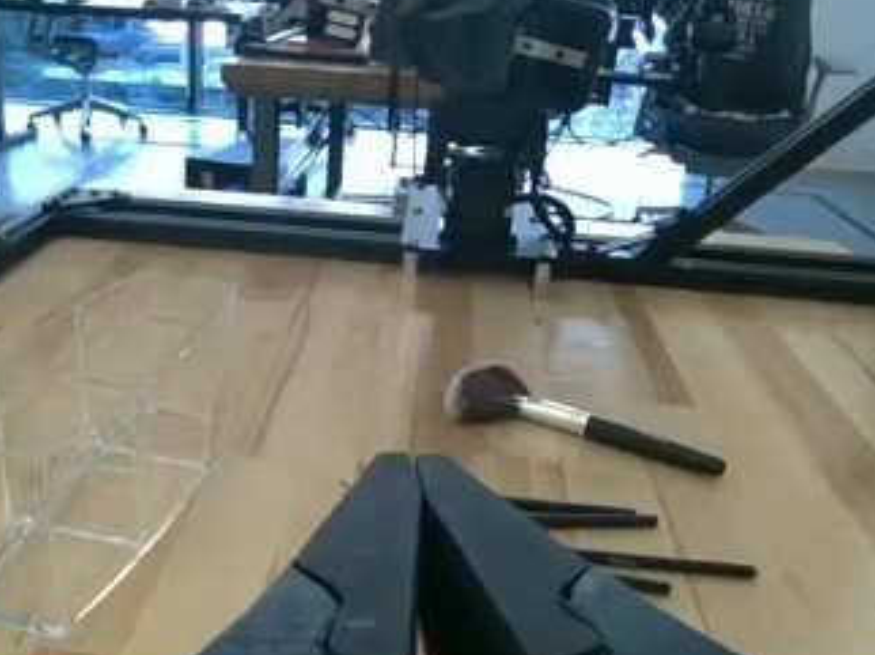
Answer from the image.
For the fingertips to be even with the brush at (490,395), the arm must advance 14.3 in.
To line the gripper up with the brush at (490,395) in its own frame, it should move 3.0 in right and 5.6 in down.
